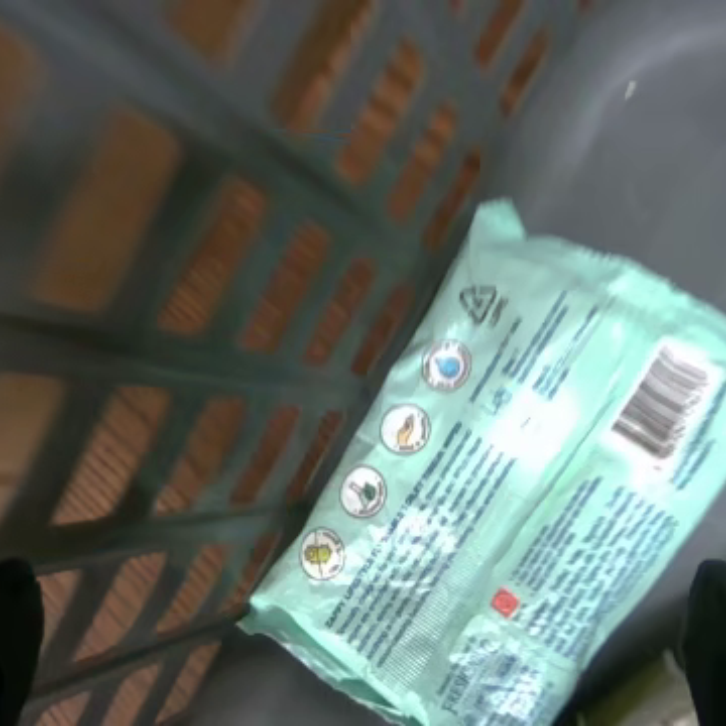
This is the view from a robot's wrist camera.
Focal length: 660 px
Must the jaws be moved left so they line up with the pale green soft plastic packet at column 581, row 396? No
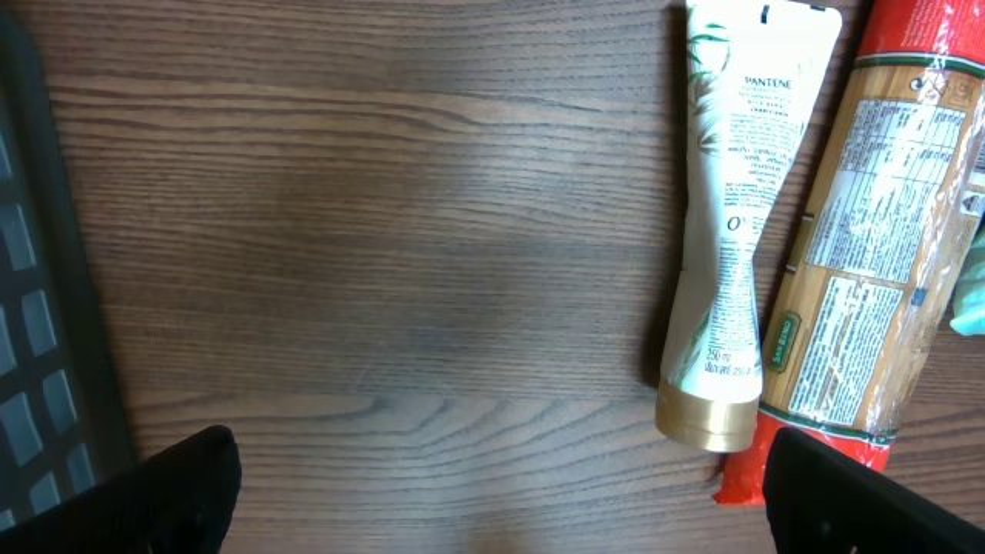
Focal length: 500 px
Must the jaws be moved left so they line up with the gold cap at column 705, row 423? No
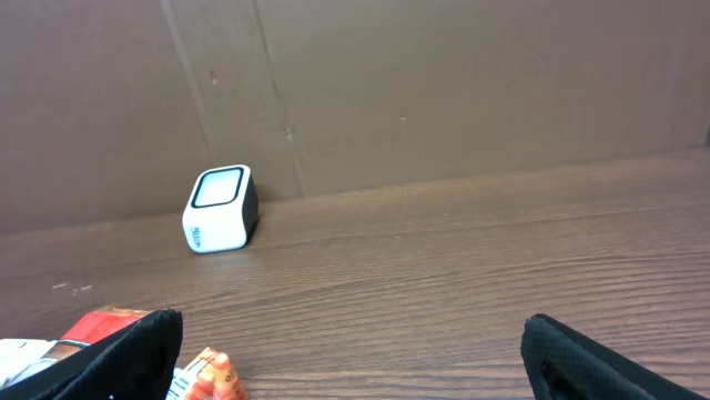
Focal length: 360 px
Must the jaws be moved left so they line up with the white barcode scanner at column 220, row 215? Yes
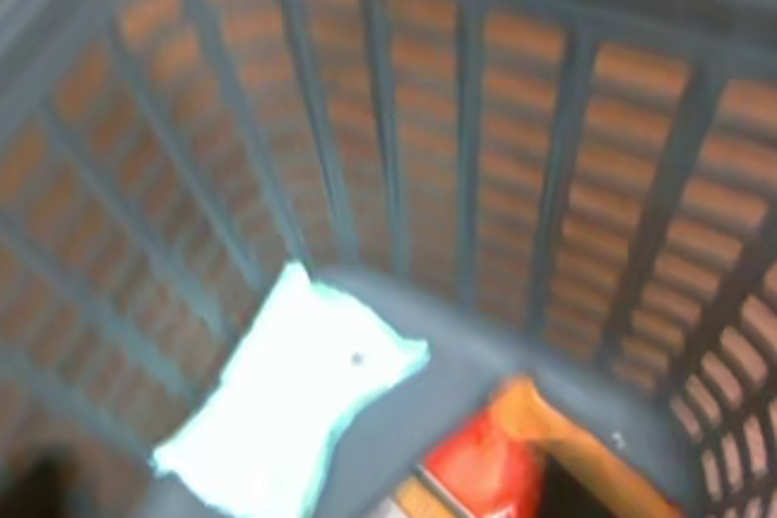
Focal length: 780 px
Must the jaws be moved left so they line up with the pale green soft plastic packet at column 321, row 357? No
